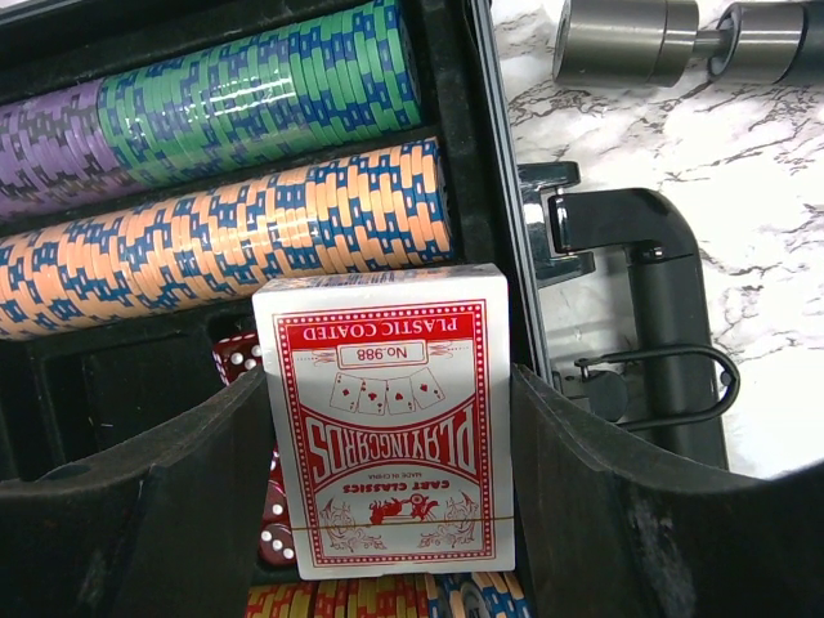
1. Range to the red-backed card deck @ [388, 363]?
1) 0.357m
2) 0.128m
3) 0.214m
2)
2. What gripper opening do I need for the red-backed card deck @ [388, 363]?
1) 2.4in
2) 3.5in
1)
